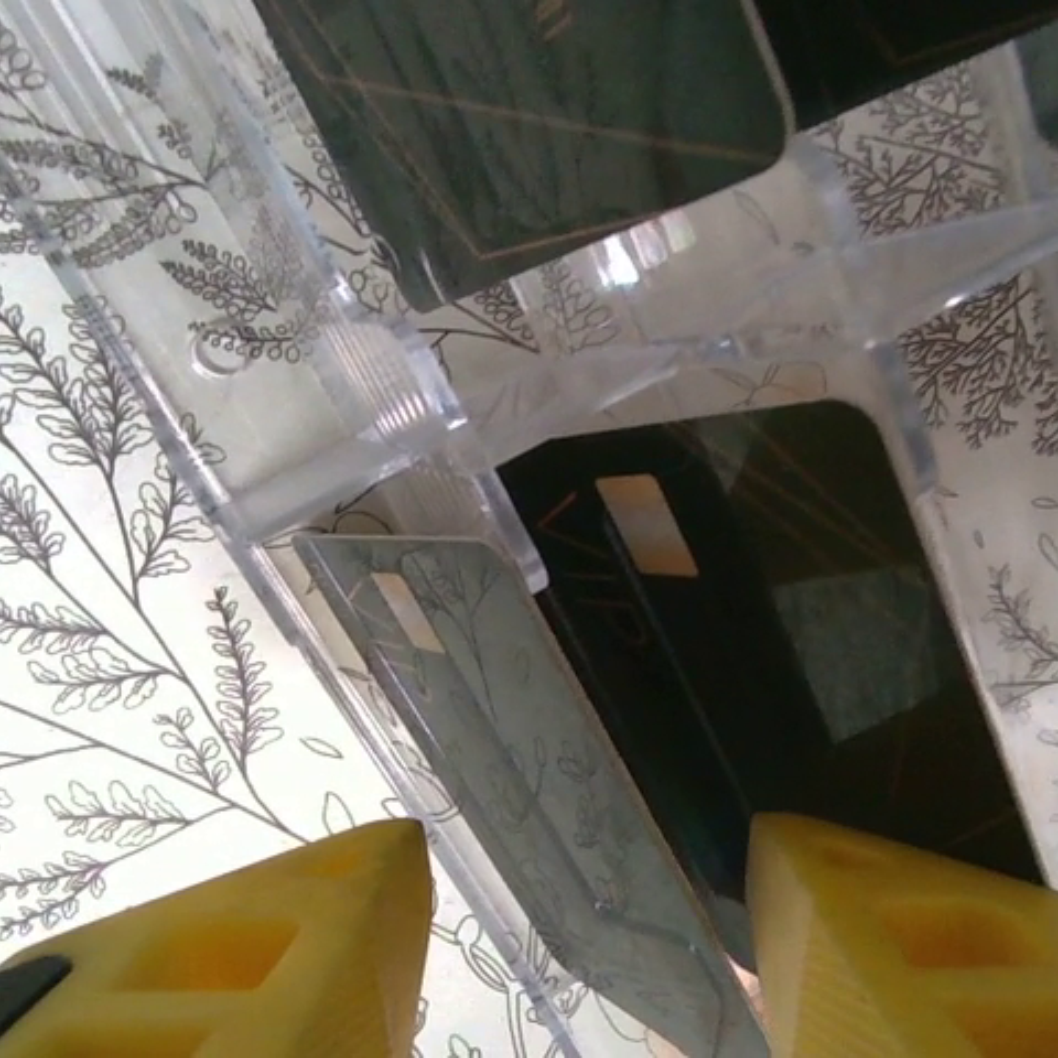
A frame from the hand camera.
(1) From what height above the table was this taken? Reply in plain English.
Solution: The camera is 12.2 centimeters above the table.
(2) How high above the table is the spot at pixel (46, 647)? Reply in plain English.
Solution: The spot at pixel (46, 647) is 0.0 centimeters above the table.
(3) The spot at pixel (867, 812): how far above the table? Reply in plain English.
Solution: The spot at pixel (867, 812) is 5.9 centimeters above the table.
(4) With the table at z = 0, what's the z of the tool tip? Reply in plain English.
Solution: The tool tip's height over the table is 4.3 centimeters.
